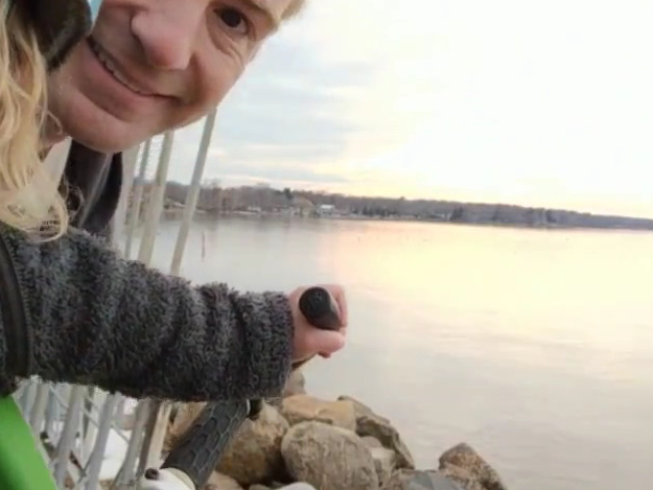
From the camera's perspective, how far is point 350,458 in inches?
217

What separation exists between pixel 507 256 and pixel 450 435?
28070mm

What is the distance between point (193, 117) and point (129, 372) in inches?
21.4

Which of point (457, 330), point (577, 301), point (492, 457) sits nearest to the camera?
point (492, 457)

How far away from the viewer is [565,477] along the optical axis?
27.6ft

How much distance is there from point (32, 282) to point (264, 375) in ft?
1.06

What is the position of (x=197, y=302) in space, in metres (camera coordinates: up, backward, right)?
(-0.07, -1.31, -0.17)

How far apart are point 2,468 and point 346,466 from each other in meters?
4.53

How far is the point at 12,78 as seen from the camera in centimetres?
104

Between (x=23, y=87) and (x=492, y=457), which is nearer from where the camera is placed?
(x=23, y=87)

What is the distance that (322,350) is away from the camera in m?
1.33

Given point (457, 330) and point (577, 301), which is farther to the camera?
point (577, 301)

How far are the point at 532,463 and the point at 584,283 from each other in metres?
18.0

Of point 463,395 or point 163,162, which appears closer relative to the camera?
point 163,162

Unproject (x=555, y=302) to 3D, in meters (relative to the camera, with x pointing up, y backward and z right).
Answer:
(-1.14, -20.53, 4.58)

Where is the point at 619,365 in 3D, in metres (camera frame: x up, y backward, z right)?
(-1.60, -13.75, 3.90)

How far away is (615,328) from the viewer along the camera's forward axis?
17341 mm

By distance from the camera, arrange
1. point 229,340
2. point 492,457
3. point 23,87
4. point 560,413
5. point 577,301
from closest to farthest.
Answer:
point 23,87
point 229,340
point 492,457
point 560,413
point 577,301

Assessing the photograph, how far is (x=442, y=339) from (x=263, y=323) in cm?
1305

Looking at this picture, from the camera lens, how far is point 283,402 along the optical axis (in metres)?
7.13

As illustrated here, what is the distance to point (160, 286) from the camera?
1286mm

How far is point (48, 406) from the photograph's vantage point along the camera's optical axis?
352 cm

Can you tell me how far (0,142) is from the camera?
1082 mm
